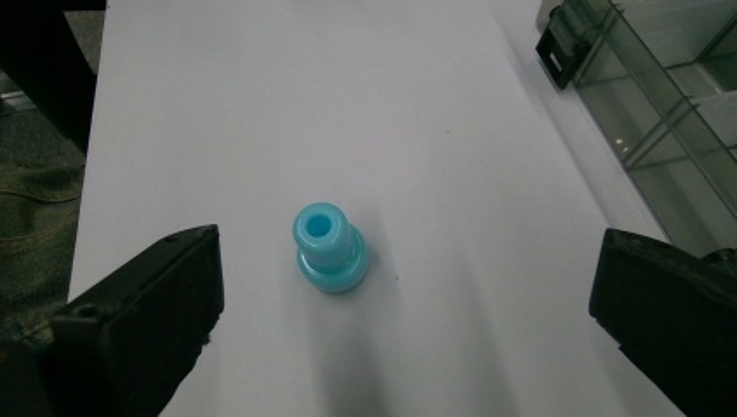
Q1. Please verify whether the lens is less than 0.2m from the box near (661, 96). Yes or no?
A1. Yes.

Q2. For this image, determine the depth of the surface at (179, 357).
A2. Along the camera's viewing axis, the surface at (179, 357) is 0.071m out.

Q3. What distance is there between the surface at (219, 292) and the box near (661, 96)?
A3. Measured in 3D, the distance from the surface at (219, 292) to the box near (661, 96) is 0.156m.

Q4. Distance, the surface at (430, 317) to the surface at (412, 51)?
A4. The segment joining the surface at (430, 317) and the surface at (412, 51) has a length of 0.139m.

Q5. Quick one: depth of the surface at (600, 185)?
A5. Measured from the camera, the surface at (600, 185) is 0.159m away.

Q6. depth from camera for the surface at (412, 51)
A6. Along the camera's viewing axis, the surface at (412, 51) is 0.201m out.

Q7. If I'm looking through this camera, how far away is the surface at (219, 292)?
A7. The camera depth at the surface at (219, 292) is 0.087m.

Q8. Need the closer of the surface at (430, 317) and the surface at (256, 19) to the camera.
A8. For the surface at (430, 317) versus the surface at (256, 19), closer to the camera is the surface at (430, 317).

